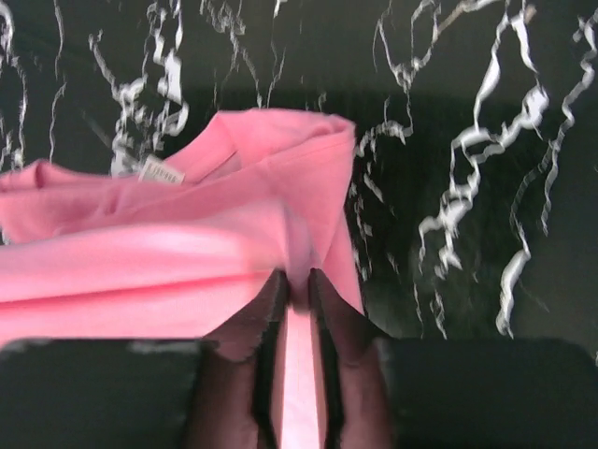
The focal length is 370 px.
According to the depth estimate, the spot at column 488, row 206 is 212 mm from the camera.
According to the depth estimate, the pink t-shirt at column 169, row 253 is 166 mm from the camera.
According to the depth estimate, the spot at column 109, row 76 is 248 mm from the camera.
